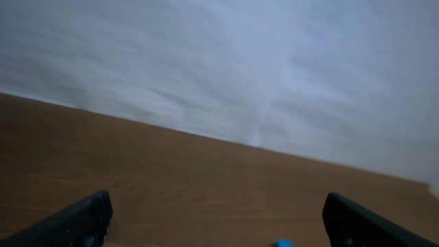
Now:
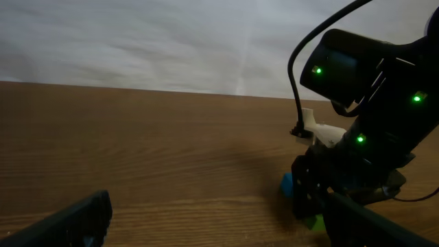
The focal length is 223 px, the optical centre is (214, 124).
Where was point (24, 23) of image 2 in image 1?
[89, 66]
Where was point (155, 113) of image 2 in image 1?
[177, 156]
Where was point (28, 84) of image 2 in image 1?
[80, 111]
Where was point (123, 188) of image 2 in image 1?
[141, 228]
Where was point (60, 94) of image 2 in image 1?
[103, 124]
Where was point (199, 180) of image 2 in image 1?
[203, 231]
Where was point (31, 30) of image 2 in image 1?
[93, 71]
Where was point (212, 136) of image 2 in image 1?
[222, 188]
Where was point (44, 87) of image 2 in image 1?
[91, 115]
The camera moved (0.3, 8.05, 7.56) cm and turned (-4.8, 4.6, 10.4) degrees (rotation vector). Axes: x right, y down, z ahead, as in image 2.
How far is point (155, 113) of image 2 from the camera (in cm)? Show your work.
Match in image 1: (177, 156)
Lens distortion: small
With the camera's turn undone = (177, 156) rotated by (4.8, -4.6, -10.4) degrees = (164, 145)
Disparity in y = 145 - 113 = 32 px
Pixels from centre = 145 - 124 = 21 px
Depth = (focal length · move down - pixels from centre · move ahead) / disparity = (223 · 8.05 - 21 · 7.56) / 32 = (1795.15 - 158.76) / 32 = 1636.39 / 32 = 51.1 cm
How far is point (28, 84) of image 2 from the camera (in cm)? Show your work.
Match in image 1: (80, 111)
Lens distortion: small
With the camera's turn undone = (80, 111) rotated by (4.8, -4.6, -10.4) degrees = (52, 119)
Disparity in y = 119 - 84 = 35 px
Pixels from centre = 119 - 124 = -5 px
Depth = (focal length · move down - pixels from centre · move ahead) / disparity = (223 · 8.05 - (-5) · 7.56) / 35 = (1795.15 - (-37.8)) / 35 = 1832.95 / 35 = 52.4 cm
